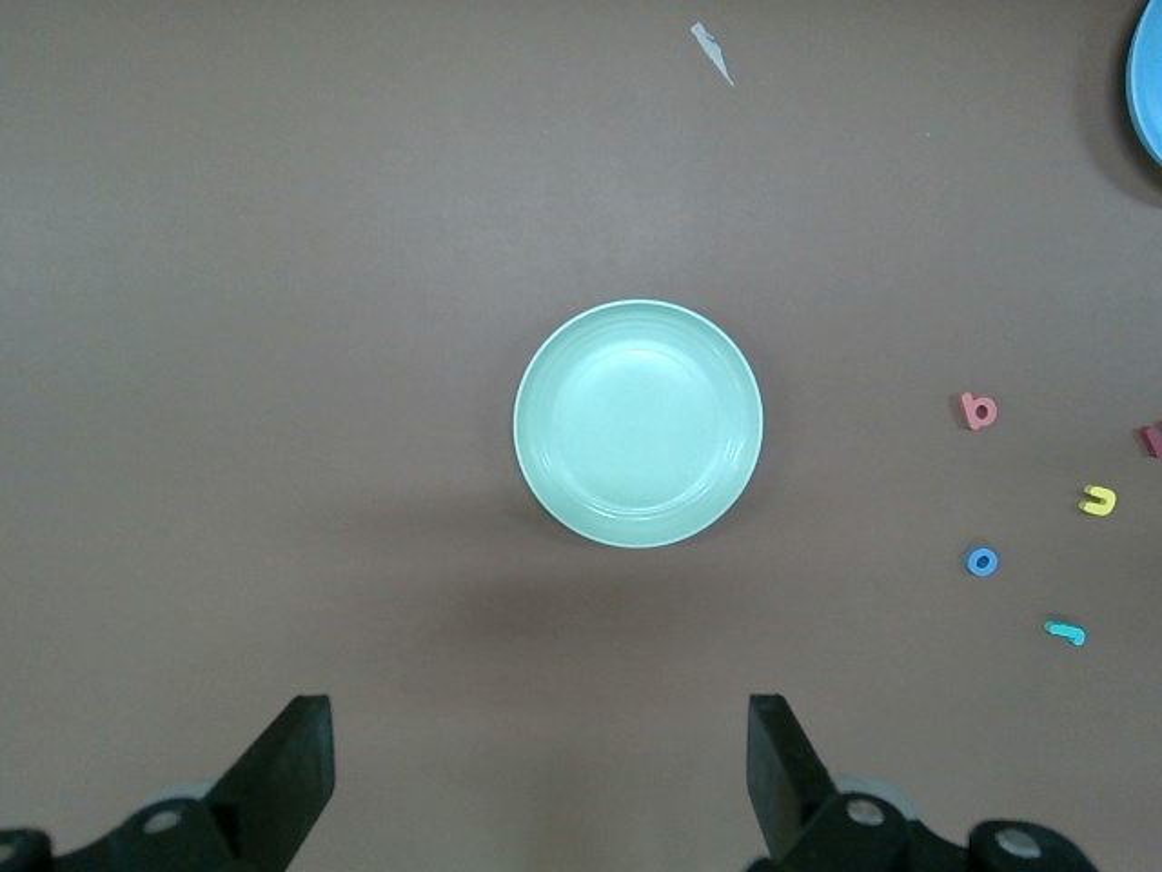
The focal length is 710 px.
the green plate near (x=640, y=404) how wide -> 7.7 in.
